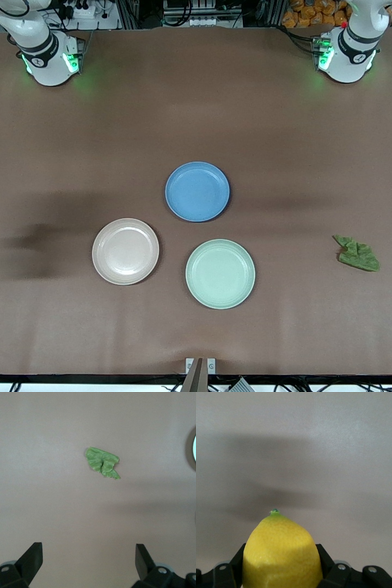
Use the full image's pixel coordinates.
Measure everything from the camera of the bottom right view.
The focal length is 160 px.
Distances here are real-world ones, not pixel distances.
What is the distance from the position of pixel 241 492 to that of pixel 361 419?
0.241m

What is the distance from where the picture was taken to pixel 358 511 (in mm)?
294

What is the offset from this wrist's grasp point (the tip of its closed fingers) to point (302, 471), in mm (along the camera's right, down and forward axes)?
(26, -93, 115)

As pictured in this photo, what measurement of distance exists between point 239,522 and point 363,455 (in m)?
0.263

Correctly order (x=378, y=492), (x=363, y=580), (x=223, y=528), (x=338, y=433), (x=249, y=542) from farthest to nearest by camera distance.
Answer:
(x=223, y=528)
(x=378, y=492)
(x=338, y=433)
(x=249, y=542)
(x=363, y=580)

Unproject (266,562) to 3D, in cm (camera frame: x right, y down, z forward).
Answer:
(-1.9, 5.0, 10.8)

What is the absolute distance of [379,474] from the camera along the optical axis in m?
0.270

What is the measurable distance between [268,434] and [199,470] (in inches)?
5.95

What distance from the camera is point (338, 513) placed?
299 millimetres

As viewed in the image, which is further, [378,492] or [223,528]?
[223,528]

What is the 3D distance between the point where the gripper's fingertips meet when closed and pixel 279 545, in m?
0.053

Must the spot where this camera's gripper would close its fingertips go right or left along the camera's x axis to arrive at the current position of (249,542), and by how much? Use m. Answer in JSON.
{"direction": "left", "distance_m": 0.025}

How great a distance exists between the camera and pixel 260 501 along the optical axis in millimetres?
303

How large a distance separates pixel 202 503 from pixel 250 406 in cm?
20.5

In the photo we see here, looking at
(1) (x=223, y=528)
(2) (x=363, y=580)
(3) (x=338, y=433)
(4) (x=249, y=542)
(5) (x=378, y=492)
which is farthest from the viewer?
(1) (x=223, y=528)

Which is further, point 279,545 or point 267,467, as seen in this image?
point 267,467

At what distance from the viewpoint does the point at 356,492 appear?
0.284 m

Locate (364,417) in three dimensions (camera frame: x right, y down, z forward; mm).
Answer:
(110, -114, 245)

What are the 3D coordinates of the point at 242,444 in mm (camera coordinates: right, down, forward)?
(-89, -79, 272)

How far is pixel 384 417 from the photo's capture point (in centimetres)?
24.4

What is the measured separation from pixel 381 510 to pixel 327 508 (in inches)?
3.91

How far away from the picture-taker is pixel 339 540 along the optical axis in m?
0.315

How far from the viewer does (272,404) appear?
249 mm

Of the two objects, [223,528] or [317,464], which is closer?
[317,464]

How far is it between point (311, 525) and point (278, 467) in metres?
0.127

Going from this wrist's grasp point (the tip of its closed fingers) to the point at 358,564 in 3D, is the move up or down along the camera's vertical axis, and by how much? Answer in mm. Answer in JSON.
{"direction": "down", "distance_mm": 94}

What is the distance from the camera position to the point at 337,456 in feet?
0.876
